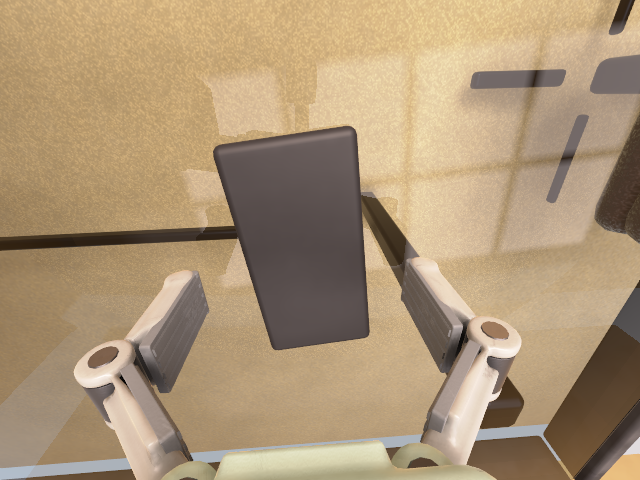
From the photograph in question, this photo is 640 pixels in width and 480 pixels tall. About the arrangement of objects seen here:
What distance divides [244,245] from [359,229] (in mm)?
55

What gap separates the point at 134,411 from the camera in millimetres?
70

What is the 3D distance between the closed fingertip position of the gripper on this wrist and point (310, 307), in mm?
22

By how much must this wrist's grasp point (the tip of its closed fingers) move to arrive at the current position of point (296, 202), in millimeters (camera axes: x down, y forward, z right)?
(-38, -13, -3)

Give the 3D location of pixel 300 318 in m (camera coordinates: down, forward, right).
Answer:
(0.044, 0.153, -0.011)

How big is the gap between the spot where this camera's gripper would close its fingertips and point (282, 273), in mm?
13

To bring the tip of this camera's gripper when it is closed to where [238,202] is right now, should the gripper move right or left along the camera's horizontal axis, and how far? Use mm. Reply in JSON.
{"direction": "left", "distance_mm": 28}

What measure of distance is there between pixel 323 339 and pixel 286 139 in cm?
11.2

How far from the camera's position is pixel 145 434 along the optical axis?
6.5 cm

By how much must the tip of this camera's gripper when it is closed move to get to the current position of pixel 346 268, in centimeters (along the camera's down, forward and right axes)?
(-0.7, 0.5, 2.1)

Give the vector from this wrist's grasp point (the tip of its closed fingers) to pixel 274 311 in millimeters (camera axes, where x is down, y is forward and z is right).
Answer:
(17, 15, -17)

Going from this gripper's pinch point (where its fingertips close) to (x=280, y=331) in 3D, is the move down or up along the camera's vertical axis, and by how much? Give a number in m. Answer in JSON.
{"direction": "down", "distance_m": 0.030}

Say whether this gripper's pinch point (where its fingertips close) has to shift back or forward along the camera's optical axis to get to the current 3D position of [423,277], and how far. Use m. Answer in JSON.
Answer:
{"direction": "back", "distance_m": 0.018}

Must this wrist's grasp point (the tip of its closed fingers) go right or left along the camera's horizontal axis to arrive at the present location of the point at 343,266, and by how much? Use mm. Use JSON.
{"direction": "right", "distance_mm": 19}

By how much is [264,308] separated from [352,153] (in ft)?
0.30

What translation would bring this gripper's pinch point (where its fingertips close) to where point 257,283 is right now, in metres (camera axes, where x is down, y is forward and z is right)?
(0.001, 0.006, -0.025)

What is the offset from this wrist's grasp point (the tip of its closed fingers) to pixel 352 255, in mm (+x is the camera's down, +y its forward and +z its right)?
(-14, 2, 23)

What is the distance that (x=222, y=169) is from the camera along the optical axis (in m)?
0.11

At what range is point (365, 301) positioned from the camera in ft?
0.50

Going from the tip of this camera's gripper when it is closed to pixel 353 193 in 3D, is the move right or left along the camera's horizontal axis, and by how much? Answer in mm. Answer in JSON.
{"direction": "right", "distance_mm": 22}
